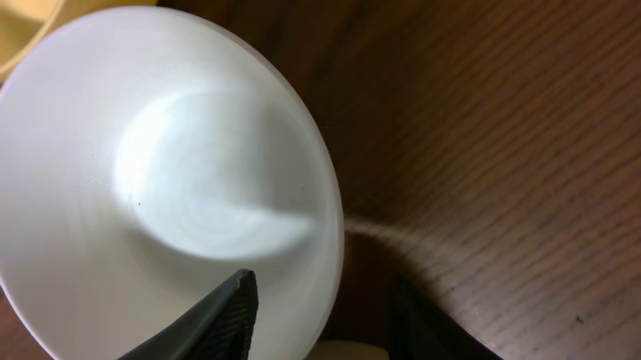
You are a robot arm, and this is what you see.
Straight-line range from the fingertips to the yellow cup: 17.2 cm.
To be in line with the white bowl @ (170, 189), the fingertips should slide 6.4 cm left.
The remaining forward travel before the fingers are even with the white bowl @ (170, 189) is 5.4 cm.
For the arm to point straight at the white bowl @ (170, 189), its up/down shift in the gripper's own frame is 0.8 cm up.
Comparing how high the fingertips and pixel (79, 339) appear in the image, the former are higher.
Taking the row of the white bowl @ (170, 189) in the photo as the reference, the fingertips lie below it.
